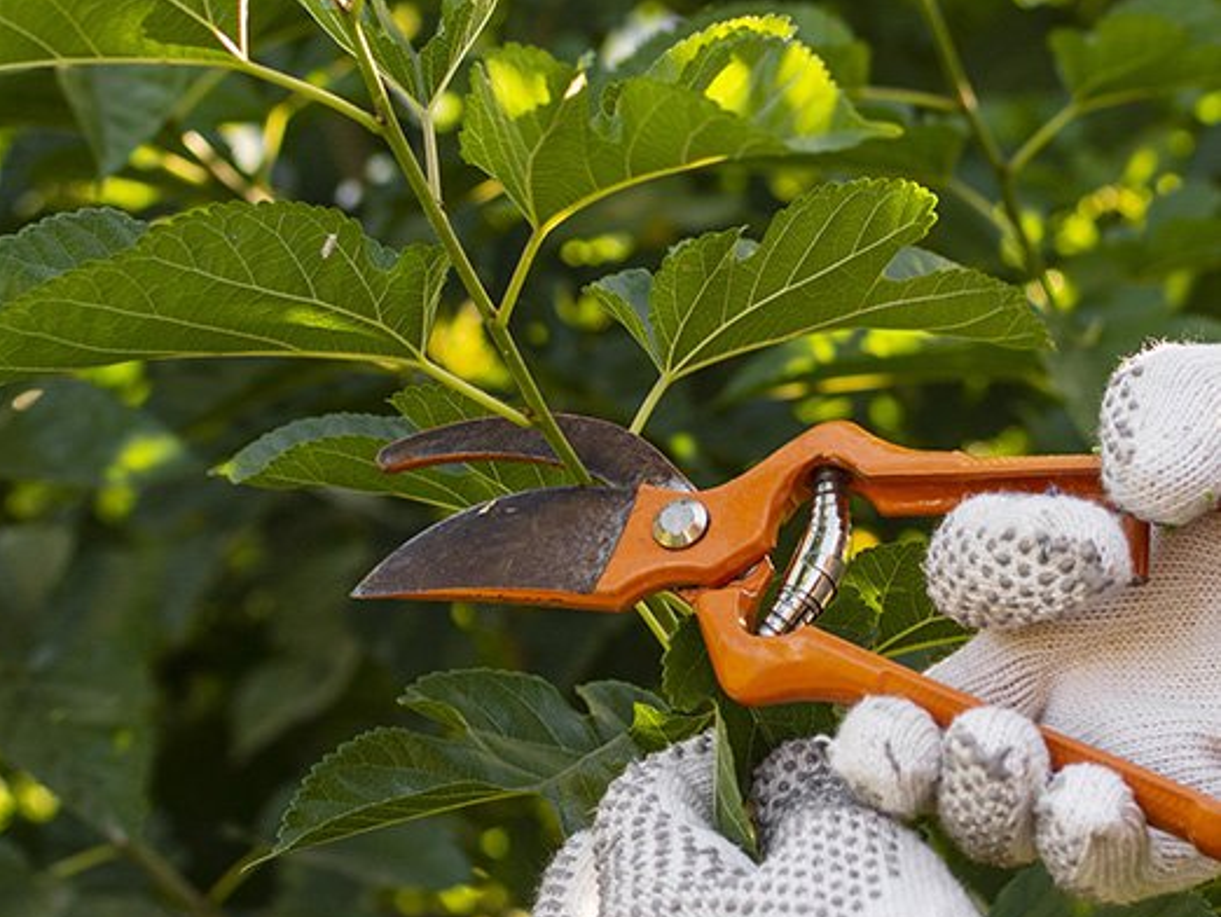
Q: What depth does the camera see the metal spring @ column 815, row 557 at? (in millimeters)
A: 492 mm
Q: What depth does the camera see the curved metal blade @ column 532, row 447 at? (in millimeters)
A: 519 mm
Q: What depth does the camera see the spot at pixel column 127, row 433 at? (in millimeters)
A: 772 mm
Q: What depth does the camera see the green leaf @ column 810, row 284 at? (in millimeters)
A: 502 mm
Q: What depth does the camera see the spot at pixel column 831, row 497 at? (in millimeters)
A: 501 mm
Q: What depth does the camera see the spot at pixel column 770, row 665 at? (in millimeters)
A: 475 mm
